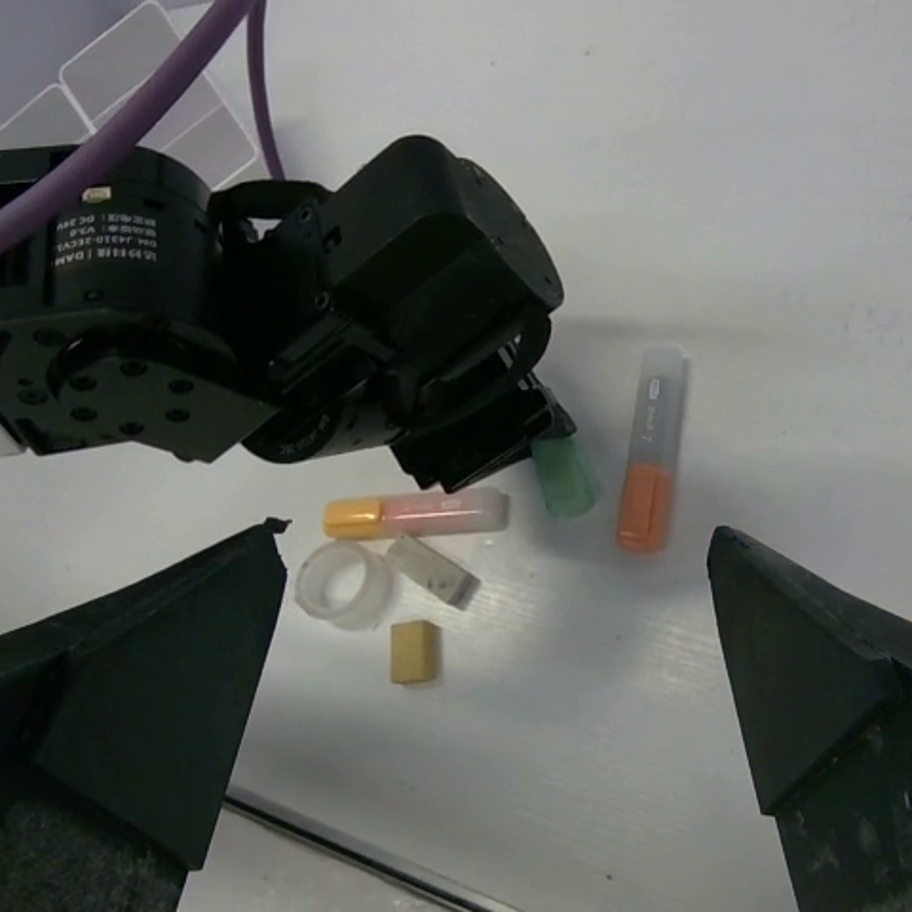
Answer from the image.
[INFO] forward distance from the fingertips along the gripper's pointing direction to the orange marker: 149 millimeters.
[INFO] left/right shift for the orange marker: 69 millimeters to the right.
